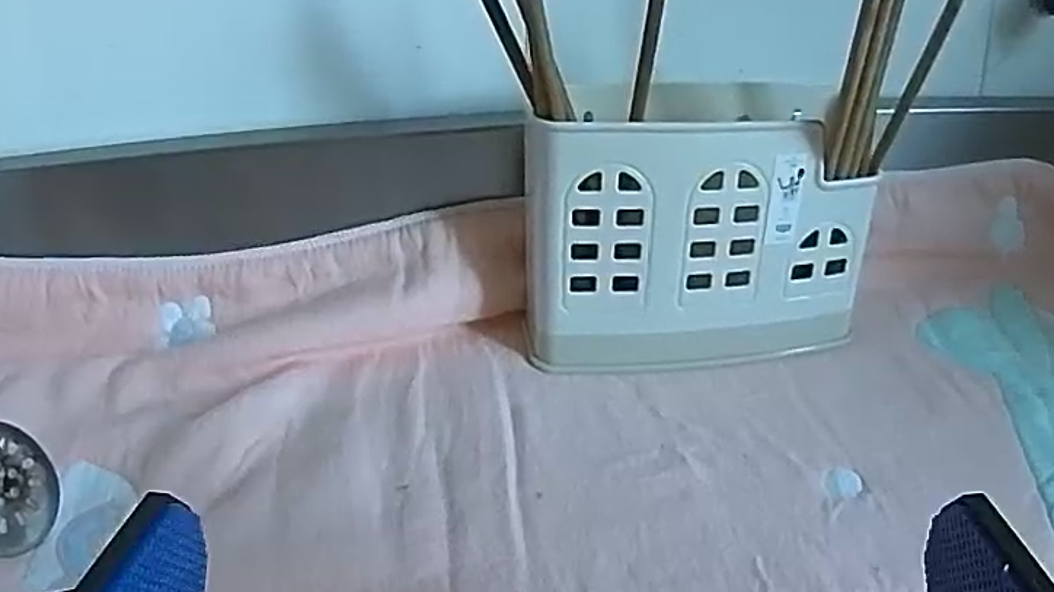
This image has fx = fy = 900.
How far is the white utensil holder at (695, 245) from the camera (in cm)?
49.9
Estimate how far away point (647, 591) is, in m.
0.345
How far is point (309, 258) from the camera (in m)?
0.498
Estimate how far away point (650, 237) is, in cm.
45.7
